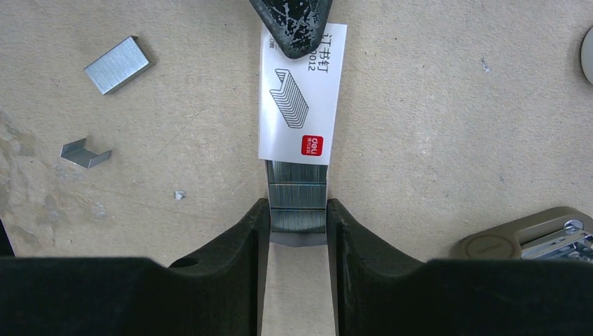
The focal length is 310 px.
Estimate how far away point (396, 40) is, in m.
0.126
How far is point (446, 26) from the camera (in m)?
0.124
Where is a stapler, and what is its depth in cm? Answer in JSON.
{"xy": [521, 241], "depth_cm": 14.6}
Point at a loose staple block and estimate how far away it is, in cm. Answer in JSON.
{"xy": [117, 64], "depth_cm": 12.5}
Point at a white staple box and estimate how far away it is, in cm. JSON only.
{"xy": [301, 105], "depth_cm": 12.0}
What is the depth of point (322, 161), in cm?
13.0
